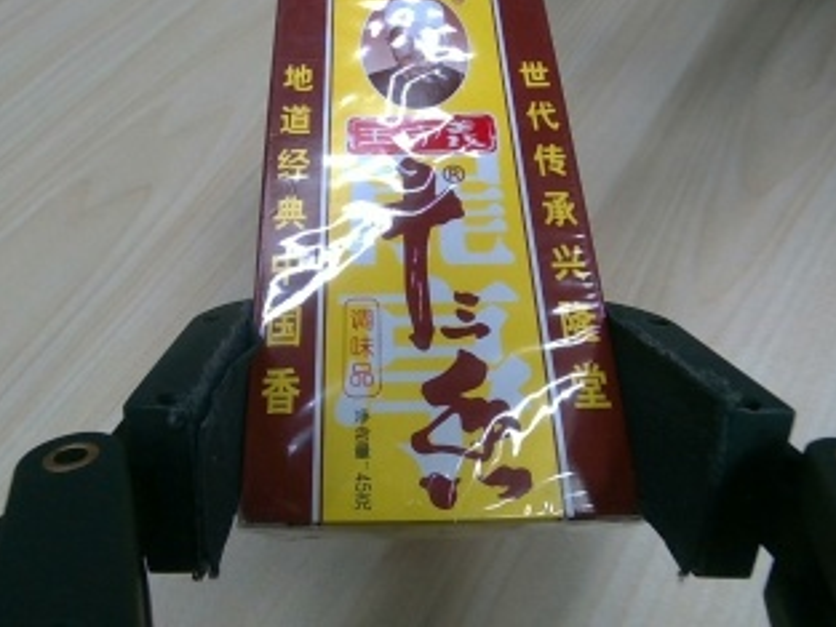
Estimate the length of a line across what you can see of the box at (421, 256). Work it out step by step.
Real size ≈ 5.0 cm
Opposite edges: (260, 256), (591, 256)
Apparent size = 591 − 260 = 331 px
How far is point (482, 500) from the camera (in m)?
0.073
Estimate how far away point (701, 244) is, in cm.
17.1
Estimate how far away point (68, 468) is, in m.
0.062
